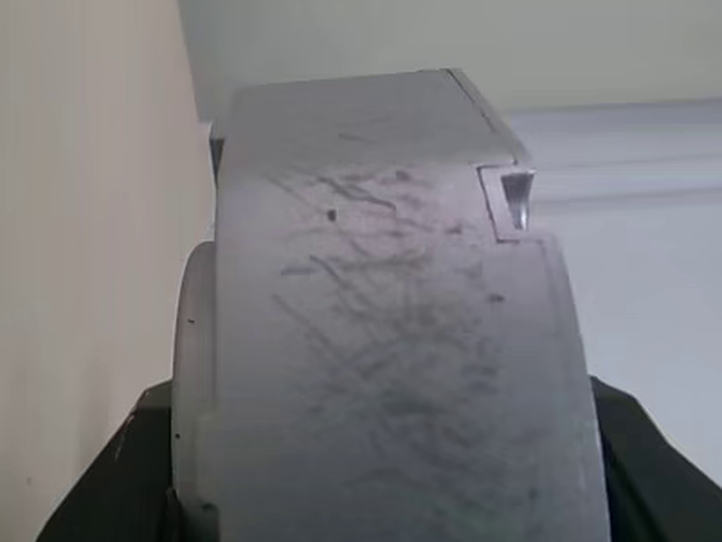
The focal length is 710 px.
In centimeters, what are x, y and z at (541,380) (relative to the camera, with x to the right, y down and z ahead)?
(1.6, 1.0, 6.5)

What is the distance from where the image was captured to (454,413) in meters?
0.063

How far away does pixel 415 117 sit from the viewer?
0.085m

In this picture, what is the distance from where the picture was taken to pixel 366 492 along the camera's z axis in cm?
6.0

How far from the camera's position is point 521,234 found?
71mm

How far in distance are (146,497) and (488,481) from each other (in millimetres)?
32

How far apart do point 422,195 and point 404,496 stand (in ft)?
0.097

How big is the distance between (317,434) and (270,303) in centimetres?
1.3

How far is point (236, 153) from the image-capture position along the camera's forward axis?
0.078 meters

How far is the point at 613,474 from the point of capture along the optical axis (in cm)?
7.1

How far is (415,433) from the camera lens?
0.202 ft

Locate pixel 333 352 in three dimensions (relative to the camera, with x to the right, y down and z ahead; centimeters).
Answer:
(-0.2, 0.7, 6.3)

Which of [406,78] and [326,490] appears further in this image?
[406,78]

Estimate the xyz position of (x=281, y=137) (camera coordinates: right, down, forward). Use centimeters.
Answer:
(-0.9, -1.5, 8.2)

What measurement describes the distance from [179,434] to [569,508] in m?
0.036

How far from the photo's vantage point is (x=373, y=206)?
0.072 metres

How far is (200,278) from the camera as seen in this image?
0.076 meters

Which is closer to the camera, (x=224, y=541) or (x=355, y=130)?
(x=224, y=541)

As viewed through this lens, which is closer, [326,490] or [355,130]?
[326,490]

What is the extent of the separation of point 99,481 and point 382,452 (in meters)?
0.030
